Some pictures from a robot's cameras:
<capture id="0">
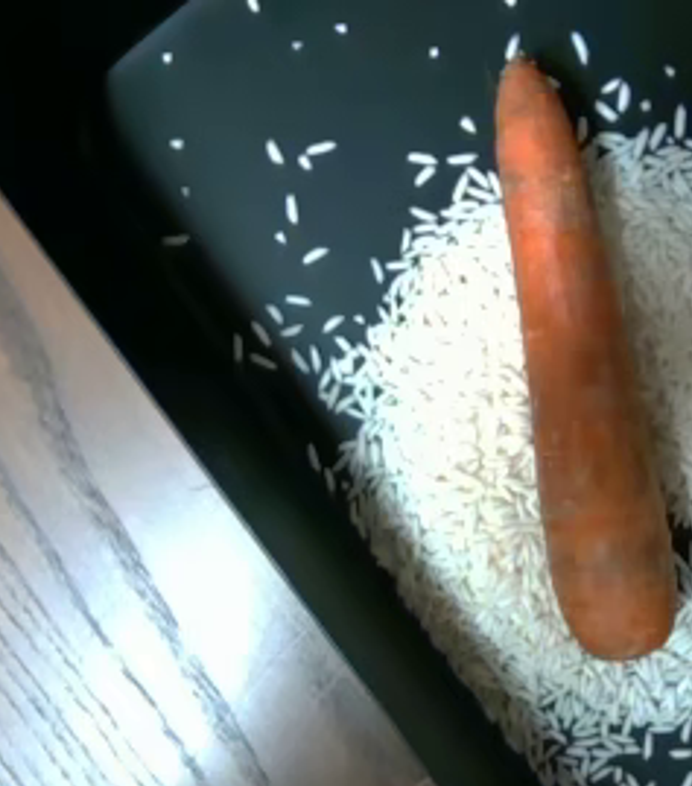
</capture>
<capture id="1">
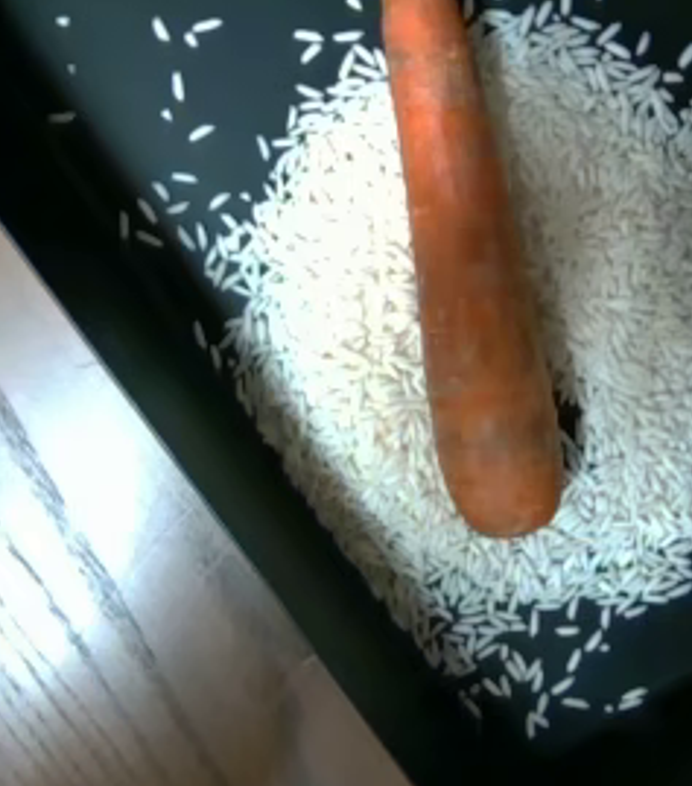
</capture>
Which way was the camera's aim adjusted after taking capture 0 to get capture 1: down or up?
down
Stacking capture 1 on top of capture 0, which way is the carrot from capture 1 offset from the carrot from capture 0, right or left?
left
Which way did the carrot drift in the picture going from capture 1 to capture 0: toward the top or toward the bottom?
toward the bottom
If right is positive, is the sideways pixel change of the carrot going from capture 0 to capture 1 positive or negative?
negative
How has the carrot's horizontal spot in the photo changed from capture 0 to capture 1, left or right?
left
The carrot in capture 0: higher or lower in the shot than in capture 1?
lower
